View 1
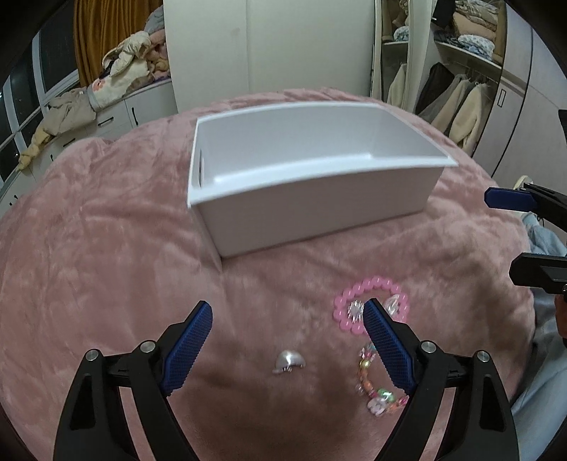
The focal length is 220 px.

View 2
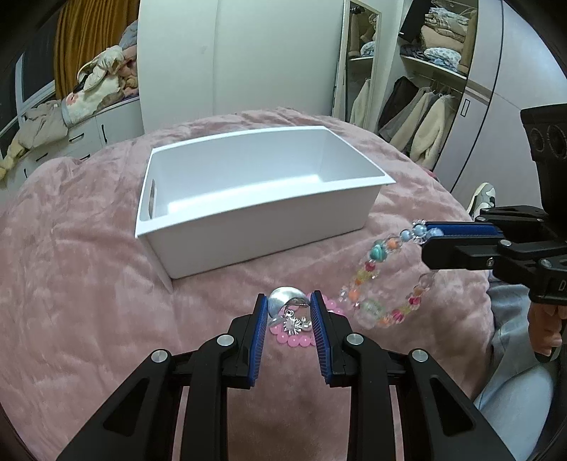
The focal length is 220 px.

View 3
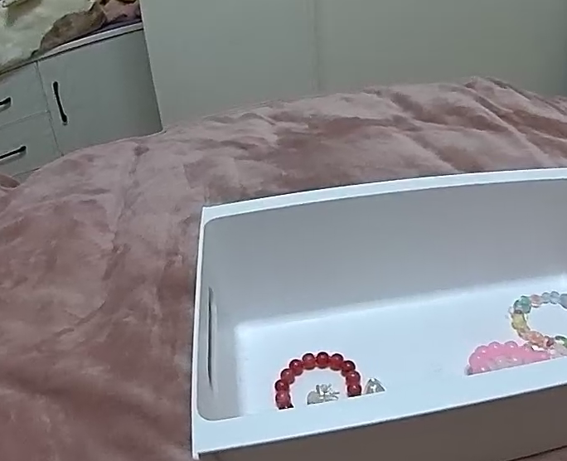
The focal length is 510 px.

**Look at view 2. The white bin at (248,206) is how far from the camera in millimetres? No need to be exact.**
183 mm

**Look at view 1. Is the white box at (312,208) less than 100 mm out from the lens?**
no

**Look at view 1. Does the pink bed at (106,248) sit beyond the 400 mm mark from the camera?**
no

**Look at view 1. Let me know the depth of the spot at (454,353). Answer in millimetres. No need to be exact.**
149 mm

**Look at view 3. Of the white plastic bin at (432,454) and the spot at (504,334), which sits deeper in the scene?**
the spot at (504,334)

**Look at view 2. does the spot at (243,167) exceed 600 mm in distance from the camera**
no

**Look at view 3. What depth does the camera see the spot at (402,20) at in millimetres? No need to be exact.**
1190 mm

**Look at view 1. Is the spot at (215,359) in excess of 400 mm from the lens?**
no

